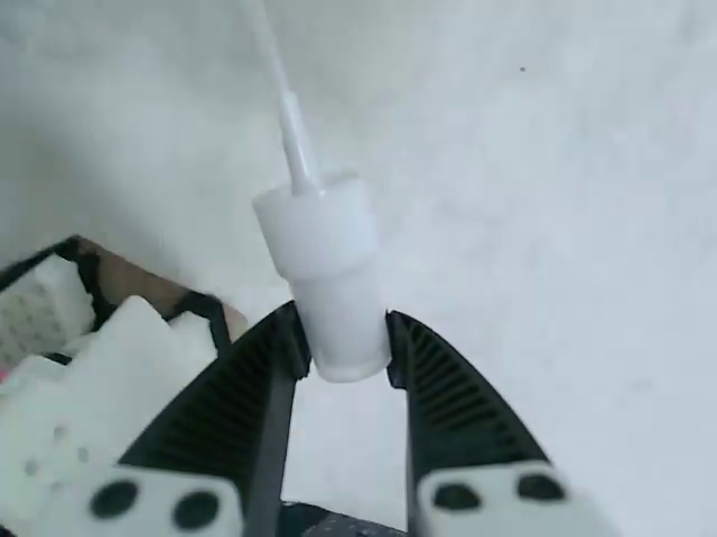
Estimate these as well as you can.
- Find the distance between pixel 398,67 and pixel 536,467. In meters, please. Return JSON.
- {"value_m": 0.125}
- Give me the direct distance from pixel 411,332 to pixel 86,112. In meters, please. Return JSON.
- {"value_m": 0.139}
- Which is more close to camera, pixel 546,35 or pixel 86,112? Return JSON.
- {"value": "pixel 546,35"}
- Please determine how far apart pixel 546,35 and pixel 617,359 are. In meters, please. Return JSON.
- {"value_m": 0.128}
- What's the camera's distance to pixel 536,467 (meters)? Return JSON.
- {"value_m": 0.080}
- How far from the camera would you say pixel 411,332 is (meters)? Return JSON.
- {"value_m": 0.127}
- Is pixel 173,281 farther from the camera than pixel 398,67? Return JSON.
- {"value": true}
